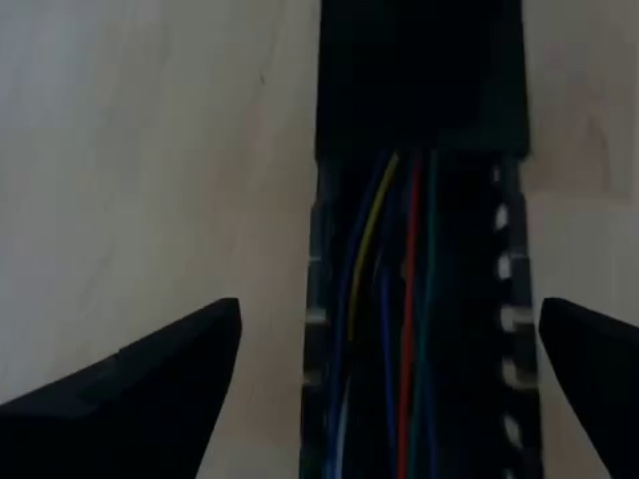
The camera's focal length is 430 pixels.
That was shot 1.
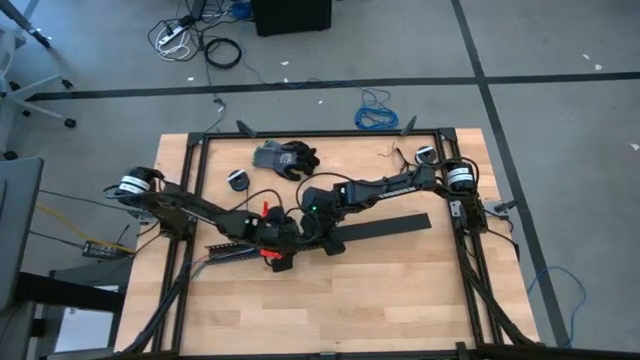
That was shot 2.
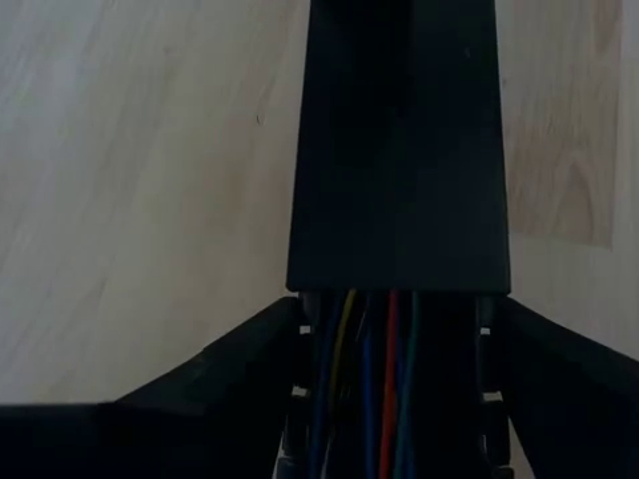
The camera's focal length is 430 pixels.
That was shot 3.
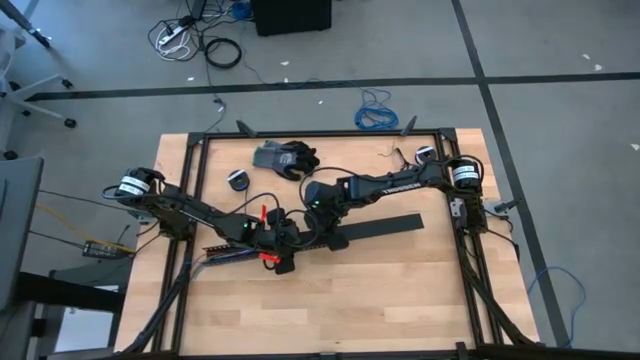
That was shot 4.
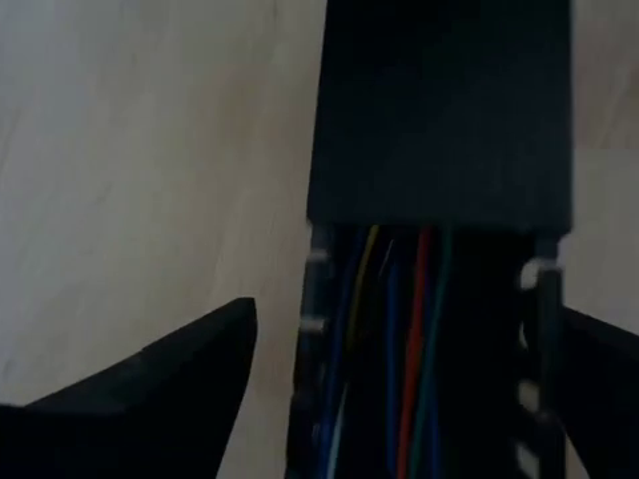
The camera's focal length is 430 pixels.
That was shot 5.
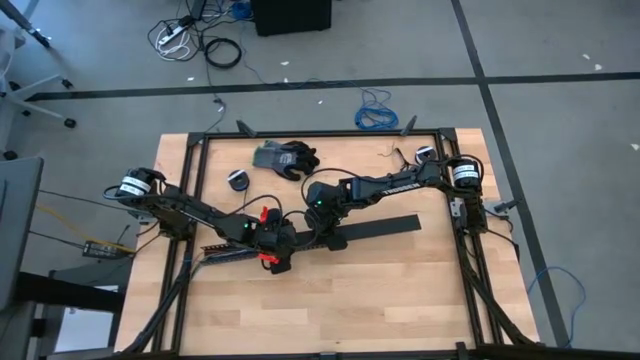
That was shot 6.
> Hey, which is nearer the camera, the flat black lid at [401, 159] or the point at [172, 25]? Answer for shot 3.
The flat black lid at [401, 159].
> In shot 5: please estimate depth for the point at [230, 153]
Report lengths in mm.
About 144 millimetres.
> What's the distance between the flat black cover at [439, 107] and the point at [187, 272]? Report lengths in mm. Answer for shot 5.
About 93 millimetres.
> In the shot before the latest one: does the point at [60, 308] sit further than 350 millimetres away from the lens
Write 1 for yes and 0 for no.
0
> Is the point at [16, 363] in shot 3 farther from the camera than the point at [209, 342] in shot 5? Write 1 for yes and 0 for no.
1
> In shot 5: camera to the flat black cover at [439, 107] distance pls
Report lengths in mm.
About 86 millimetres.
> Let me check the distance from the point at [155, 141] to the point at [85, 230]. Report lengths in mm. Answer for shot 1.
About 40 millimetres.
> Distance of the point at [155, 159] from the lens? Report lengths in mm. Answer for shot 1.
About 163 millimetres.
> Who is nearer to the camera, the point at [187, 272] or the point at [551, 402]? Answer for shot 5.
The point at [551, 402].
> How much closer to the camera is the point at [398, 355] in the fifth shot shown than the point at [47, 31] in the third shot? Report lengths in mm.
100 millimetres.
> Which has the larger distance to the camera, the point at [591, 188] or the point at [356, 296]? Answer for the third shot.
The point at [591, 188].
